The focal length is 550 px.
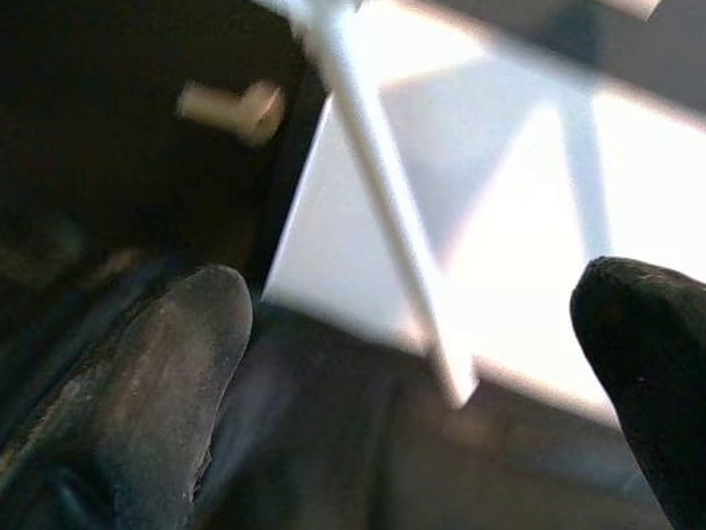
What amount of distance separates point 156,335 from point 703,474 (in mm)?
73

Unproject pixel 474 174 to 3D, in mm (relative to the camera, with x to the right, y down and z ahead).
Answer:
(123, -92, 541)

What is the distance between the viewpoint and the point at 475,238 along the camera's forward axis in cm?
55.6

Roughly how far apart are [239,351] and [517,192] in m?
0.488

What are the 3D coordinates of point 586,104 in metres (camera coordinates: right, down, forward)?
(0.221, -0.151, 0.500)

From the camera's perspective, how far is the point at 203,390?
80 millimetres

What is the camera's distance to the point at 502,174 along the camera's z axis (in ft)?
1.758

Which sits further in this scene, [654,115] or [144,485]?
[654,115]

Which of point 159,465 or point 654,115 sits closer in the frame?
point 159,465

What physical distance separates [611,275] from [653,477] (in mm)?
32

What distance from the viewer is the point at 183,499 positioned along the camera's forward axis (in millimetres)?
74

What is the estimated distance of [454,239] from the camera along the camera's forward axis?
0.559m

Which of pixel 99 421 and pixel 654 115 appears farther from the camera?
pixel 654 115

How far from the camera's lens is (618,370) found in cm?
8.6

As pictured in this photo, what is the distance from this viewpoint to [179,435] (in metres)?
0.072

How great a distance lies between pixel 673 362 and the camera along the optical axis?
72 millimetres

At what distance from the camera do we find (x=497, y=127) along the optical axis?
522 millimetres

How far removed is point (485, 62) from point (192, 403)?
500mm

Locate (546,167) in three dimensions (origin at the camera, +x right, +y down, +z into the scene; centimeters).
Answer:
(19.2, -9.6, 52.6)

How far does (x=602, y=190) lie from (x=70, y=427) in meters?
0.547
